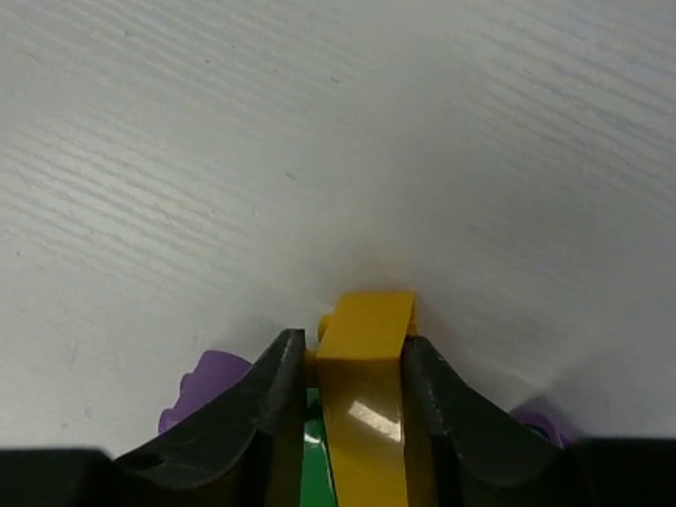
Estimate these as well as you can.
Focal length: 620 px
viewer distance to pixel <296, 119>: 15 centimeters
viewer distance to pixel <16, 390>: 19 centimeters
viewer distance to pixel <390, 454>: 14 centimeters
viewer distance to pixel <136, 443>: 19 centimeters
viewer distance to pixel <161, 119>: 15 centimeters
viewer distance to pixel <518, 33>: 13 centimeters
